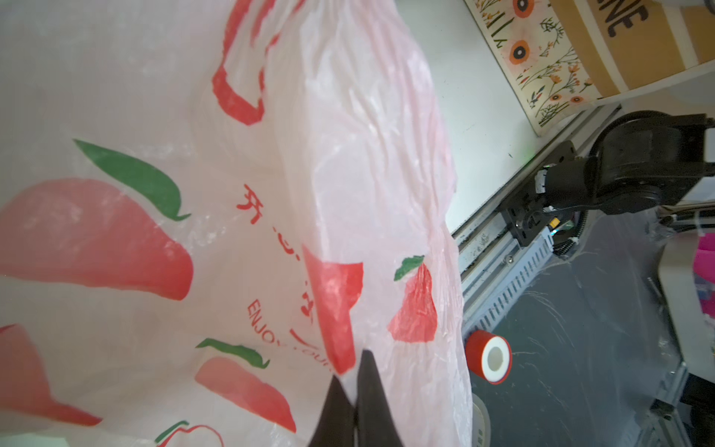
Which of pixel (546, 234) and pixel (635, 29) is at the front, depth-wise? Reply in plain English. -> Depth-wise, of pixel (546, 234) and pixel (635, 29), the nearer is pixel (635, 29).
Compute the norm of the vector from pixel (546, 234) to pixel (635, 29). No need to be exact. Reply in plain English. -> Going straight from pixel (546, 234) to pixel (635, 29) covers 9 inches.
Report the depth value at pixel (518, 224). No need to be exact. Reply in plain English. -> Along the camera's viewing axis, pixel (518, 224) is 14 inches out.
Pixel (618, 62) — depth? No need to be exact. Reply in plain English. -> Pixel (618, 62) appears at a camera distance of 12 inches.
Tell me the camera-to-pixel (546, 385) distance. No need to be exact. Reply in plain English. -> Pixel (546, 385) is at a depth of 14 inches.
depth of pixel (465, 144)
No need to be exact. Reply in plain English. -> The estimated depth of pixel (465, 144) from the camera is 13 inches.
